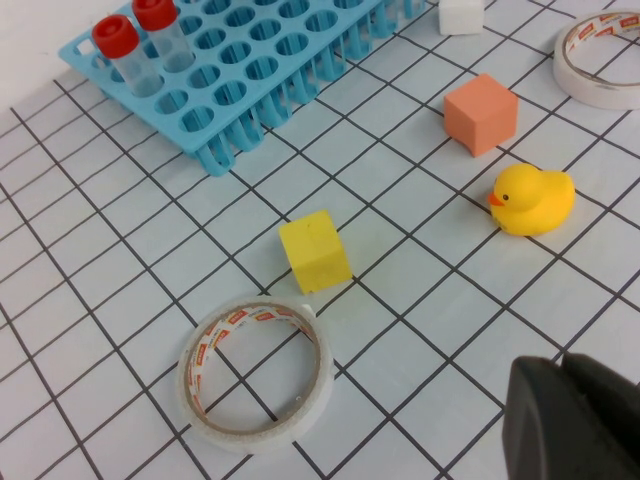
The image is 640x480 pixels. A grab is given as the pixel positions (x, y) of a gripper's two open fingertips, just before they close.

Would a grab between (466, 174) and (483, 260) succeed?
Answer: No

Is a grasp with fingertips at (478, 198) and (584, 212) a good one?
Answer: Yes

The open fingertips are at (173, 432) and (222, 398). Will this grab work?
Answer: Yes

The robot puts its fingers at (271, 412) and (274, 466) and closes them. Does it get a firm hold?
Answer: Yes

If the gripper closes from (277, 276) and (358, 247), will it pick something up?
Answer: Yes

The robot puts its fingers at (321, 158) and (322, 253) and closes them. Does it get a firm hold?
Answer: No

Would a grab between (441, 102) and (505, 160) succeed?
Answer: Yes

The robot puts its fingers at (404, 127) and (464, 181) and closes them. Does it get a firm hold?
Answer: No

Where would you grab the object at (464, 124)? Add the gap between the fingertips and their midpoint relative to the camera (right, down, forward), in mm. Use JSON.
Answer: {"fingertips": [[429, 108], [536, 145]], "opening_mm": 85, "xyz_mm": [114, -86, 442]}

